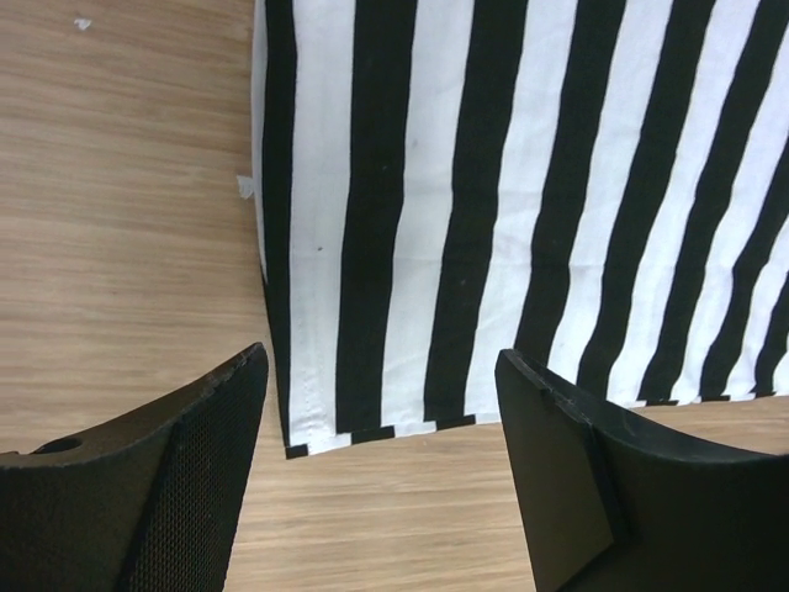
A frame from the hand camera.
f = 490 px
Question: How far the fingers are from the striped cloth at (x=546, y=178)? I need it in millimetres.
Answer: 96 mm

